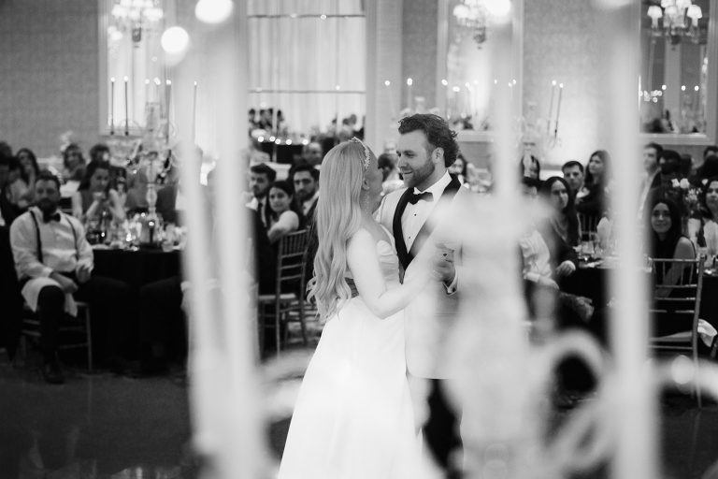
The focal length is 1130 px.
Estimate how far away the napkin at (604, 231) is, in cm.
731.2
